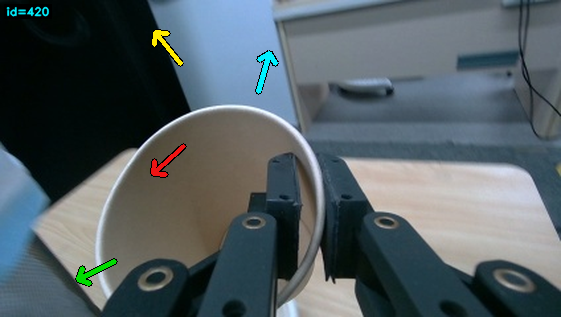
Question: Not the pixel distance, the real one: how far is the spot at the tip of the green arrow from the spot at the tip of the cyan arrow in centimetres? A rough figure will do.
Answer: ~137 centimetres

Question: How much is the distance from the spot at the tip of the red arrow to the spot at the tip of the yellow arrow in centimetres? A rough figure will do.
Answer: Close to 153 centimetres.

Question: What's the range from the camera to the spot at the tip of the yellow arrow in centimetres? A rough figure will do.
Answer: Its depth is about 142 centimetres.

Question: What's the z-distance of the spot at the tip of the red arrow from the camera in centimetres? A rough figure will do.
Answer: It's about 14 centimetres away.

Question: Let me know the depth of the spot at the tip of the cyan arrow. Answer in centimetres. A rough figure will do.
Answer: 154 centimetres or so.

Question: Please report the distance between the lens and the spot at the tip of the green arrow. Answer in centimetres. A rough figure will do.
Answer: 41 centimetres, roughly.

